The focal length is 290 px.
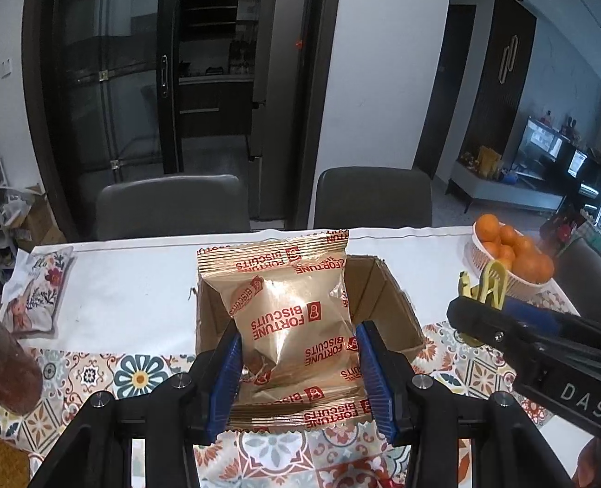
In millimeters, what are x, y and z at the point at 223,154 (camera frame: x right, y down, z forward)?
(-809, -940, 2826)

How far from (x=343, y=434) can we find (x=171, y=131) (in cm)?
145.8

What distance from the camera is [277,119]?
1502 mm

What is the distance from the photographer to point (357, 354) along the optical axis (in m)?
0.107

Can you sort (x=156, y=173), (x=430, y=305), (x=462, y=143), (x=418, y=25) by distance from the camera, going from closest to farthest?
(x=430, y=305) < (x=418, y=25) < (x=156, y=173) < (x=462, y=143)

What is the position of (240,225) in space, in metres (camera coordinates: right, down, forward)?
(-0.137, -0.042, 0.645)

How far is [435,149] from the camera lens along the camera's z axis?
9.321 feet

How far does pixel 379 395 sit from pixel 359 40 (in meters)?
1.441

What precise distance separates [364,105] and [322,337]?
4.737 ft

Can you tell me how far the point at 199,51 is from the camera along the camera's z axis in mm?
2677

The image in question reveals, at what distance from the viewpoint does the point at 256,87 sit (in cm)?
138.3

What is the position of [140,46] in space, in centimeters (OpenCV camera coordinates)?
(-75.9, -95.8, 96.4)

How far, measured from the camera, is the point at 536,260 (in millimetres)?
495

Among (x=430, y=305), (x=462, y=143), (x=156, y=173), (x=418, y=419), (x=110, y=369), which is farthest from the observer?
(x=462, y=143)

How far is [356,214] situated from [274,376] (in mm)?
672

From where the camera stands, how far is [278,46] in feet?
4.065

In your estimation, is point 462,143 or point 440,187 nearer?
point 462,143

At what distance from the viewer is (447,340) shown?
45.6 centimetres

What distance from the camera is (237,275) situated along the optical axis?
0.356 ft

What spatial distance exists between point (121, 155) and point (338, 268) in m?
1.638

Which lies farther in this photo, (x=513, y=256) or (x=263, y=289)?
(x=513, y=256)

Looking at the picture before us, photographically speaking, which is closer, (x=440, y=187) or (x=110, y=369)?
(x=110, y=369)

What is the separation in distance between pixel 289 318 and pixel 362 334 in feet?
0.102
